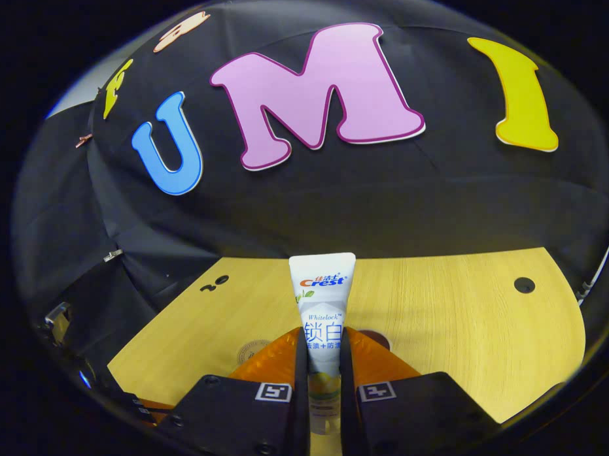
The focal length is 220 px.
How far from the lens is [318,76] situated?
27.1 cm

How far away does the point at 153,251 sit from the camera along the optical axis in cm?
78.9

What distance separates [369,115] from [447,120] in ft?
0.45

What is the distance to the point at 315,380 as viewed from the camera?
98 millimetres

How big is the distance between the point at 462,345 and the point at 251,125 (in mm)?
585

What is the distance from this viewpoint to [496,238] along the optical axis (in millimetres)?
329

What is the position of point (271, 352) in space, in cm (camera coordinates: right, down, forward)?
(-2.0, 8.0, 10.0)

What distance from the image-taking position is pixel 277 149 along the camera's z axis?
1.272 ft

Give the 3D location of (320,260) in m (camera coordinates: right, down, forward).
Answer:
(0.010, 0.024, 0.135)

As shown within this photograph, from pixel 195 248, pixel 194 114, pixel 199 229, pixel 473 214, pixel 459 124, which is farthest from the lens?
pixel 195 248

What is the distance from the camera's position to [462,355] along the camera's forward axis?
19.3cm

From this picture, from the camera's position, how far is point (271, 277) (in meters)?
0.60

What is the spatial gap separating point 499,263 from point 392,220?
28.9cm

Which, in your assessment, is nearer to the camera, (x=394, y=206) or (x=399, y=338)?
(x=399, y=338)

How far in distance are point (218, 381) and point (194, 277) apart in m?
0.94

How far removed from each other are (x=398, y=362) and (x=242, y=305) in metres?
0.51

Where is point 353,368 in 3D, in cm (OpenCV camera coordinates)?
(2.3, 7.9, 8.1)

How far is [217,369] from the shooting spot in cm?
31.4

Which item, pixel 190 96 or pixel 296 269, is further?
pixel 190 96

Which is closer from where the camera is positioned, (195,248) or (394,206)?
(394,206)

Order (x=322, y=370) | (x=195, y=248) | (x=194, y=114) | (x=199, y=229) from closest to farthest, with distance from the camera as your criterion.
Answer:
(x=322, y=370)
(x=194, y=114)
(x=199, y=229)
(x=195, y=248)

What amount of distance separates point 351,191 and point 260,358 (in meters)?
0.37

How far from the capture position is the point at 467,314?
256 millimetres
